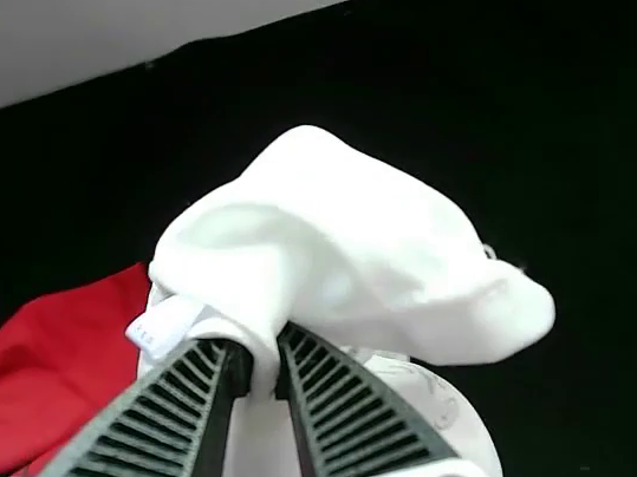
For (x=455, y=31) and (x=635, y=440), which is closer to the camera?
(x=635, y=440)

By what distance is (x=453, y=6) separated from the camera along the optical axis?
0.525 m

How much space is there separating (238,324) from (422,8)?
1.601ft

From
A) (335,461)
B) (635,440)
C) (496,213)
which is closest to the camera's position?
(335,461)

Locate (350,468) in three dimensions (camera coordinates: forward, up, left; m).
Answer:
(0.085, -0.037, -0.005)

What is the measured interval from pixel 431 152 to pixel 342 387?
415 millimetres

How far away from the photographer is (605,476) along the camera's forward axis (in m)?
0.305

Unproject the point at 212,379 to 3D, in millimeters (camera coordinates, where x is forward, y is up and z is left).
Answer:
(107, -29, 22)

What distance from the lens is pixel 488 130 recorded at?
484 mm

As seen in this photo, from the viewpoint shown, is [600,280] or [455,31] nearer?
[600,280]

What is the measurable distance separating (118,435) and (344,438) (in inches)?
1.47

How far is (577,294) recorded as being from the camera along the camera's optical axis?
1.221 ft

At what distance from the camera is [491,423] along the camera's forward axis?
34.3 cm

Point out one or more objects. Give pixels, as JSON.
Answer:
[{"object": "white shirt", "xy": [351, 256]}, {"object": "red shirt", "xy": [45, 346]}]

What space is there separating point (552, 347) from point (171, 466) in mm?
329

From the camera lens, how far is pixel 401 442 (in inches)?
3.47

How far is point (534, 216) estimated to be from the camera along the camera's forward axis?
0.418m

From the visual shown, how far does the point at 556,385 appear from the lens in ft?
1.125
